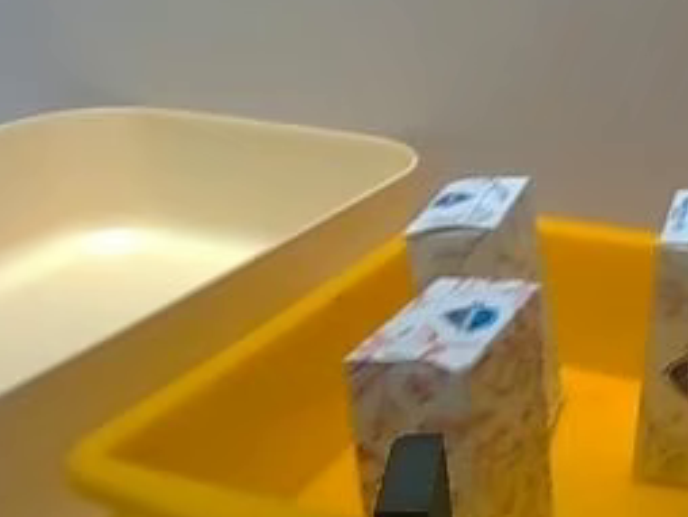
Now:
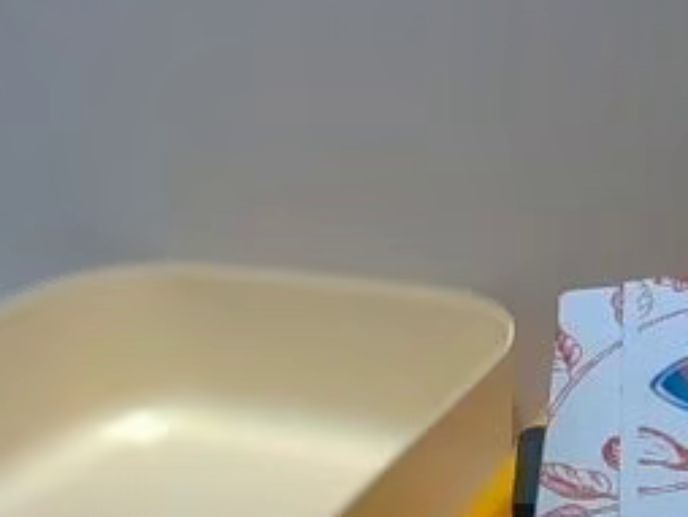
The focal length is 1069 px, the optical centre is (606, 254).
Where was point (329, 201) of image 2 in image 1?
[272, 55]
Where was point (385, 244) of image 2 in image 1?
[317, 93]
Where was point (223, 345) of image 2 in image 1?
[177, 174]
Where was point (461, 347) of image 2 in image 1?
[373, 177]
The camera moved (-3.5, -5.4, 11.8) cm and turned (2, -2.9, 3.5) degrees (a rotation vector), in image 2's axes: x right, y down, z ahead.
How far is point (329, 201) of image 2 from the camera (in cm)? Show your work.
In image 1: (272, 55)
Lens distortion: small
Corrected for the turn = (272, 55) rotated by (-2, 2.9, -3.5) degrees = (322, 115)
Disparity in y = 115 - 201 = -86 px
Pixels from centre = 115 - 254 = -139 px
Depth = (focal length * move down - pixels from centre * move ahead) / disparity = (1069 * (-5.4) - (-139) * 11.8) / (-86) = (-5772.6 - (-1640.2)) / (-86) = -4132.4 / (-86) = 48.1 cm
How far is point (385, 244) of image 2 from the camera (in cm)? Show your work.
In image 1: (317, 93)
Lens distortion: small
Corrected for the turn = (317, 93) rotated by (-2, 2.9, -3.5) degrees = (367, 149)
Disparity in y = 149 - 244 = -95 px
Pixels from centre = 149 - 254 = -105 px
Depth = (focal length * move down - pixels from centre * move ahead) / disparity = (1069 * (-5.4) - (-105) * 11.8) / (-95) = (-5772.6 - (-1239)) / (-95) = -4533.6 / (-95) = 47.7 cm
